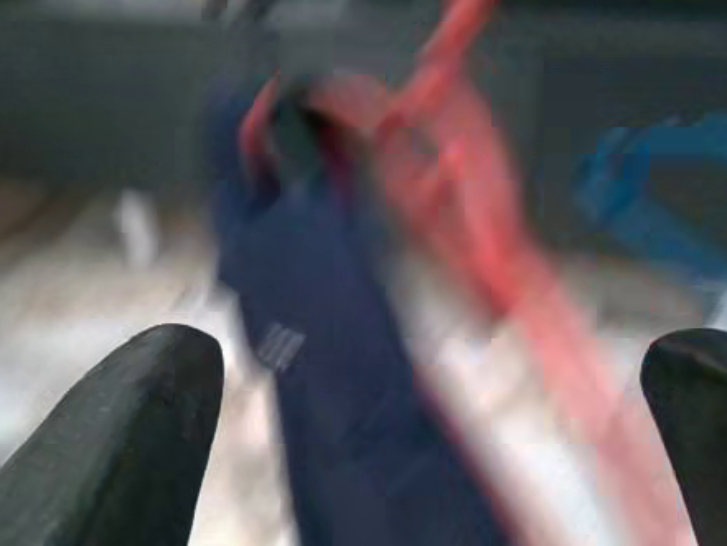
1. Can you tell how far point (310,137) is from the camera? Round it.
I'd say 9 in.
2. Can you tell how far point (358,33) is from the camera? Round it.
I'd say 34 in.
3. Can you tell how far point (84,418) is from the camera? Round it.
I'd say 3 in.
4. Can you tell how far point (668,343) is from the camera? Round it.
I'd say 4 in.
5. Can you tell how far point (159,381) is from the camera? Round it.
I'd say 3 in.
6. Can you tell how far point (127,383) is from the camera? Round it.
I'd say 3 in.
